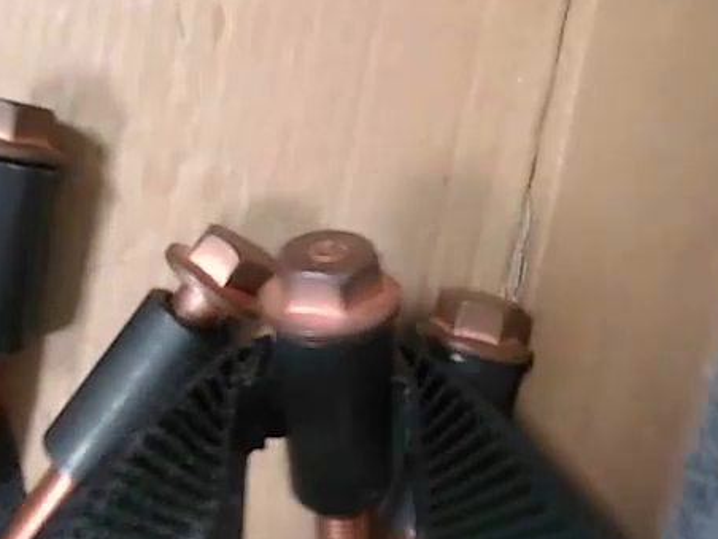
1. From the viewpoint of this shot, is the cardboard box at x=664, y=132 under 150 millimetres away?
yep
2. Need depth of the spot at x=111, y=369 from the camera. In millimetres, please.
That's 124 millimetres.
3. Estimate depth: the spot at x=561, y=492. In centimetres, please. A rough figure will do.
Looks like 9 centimetres.
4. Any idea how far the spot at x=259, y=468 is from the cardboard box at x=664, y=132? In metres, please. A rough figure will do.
Estimated: 0.09 metres.
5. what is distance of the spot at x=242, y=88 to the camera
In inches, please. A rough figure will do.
5 inches, roughly.
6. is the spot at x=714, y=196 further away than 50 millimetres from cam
yep
